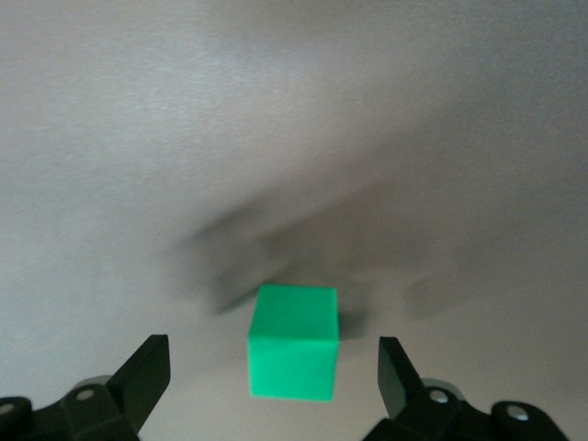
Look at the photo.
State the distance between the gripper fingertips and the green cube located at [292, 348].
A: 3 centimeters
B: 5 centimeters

A

